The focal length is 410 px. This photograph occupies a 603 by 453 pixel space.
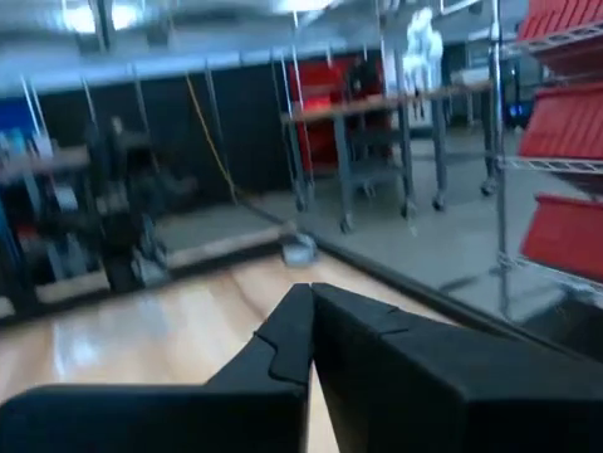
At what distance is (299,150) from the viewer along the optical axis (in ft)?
12.878

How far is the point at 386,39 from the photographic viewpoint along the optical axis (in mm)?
3475

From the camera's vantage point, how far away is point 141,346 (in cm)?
52.4

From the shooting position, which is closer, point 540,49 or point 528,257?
point 540,49

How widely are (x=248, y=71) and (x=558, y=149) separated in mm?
3330

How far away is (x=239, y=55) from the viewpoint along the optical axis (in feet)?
12.491

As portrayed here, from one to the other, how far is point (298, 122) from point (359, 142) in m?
0.597

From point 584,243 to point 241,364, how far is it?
145.8 centimetres

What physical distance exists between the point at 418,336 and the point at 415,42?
12.523 feet

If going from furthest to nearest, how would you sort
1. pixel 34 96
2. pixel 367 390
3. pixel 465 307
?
pixel 34 96, pixel 465 307, pixel 367 390

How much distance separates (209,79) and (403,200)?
217.6 centimetres

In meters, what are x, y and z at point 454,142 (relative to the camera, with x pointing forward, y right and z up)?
(4.502, 1.625, 0.897)

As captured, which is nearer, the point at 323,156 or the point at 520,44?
the point at 520,44

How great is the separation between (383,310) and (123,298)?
706mm

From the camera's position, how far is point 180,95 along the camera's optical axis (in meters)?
3.766

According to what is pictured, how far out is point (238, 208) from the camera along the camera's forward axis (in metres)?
4.291

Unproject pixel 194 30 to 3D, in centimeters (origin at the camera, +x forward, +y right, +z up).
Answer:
(359.1, -97.0, 175.7)

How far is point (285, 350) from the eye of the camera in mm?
65

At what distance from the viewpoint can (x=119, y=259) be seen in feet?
2.246

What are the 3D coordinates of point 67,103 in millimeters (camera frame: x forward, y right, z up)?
(3281, -1980, 1036)

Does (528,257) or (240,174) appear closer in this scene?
(528,257)

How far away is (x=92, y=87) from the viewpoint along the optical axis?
3.373m

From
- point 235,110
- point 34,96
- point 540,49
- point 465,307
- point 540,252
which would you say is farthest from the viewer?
point 235,110
